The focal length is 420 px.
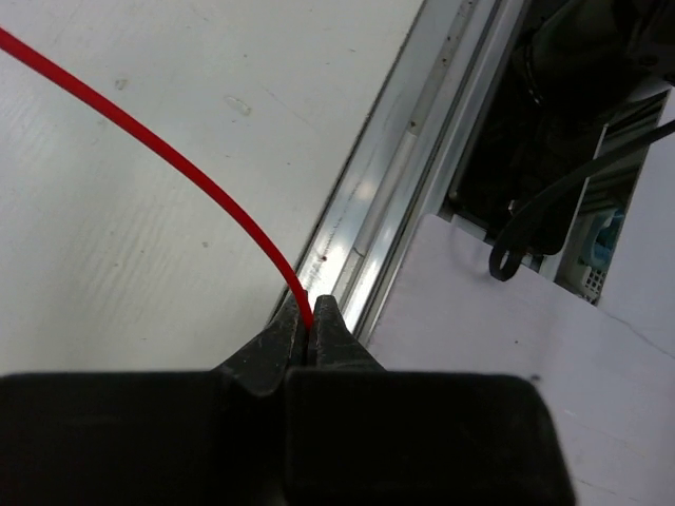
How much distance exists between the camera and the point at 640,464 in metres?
0.235

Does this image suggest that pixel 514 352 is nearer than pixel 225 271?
No

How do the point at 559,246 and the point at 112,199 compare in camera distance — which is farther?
the point at 559,246

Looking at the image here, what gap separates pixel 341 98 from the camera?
20.9 centimetres

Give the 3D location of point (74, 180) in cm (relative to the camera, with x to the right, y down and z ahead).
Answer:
(-11.0, -3.3, 17.7)

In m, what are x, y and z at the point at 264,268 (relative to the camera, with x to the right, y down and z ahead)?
(-0.030, 0.005, 0.193)

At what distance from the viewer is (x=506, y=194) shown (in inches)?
8.65

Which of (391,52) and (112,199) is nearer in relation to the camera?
(112,199)

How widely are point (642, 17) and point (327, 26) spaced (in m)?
0.135

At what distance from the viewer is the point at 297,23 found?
206 mm

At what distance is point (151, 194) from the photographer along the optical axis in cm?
18.4

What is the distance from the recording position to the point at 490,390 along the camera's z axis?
0.110 feet

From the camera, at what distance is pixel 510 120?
0.223 m

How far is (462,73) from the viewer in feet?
0.772

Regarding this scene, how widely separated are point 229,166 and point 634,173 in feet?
0.808

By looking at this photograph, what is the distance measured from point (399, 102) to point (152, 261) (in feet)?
0.484

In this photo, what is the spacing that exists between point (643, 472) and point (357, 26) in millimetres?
295
